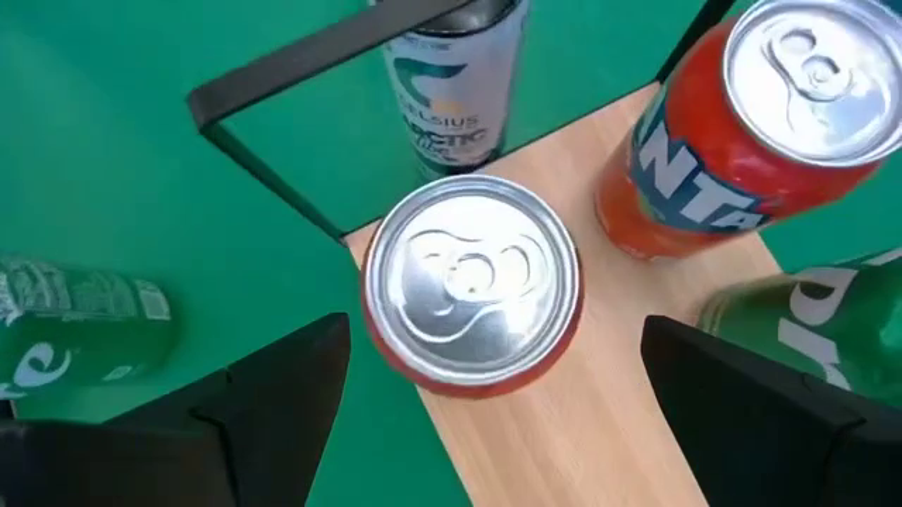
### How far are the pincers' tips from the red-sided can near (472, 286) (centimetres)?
1.4cm

